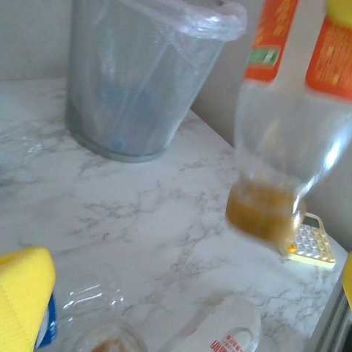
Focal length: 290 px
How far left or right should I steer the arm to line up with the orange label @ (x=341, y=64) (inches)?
2.1 inches to the right.

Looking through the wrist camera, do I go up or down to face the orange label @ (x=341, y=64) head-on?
Up.

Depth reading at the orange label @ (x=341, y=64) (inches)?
4.2 inches.

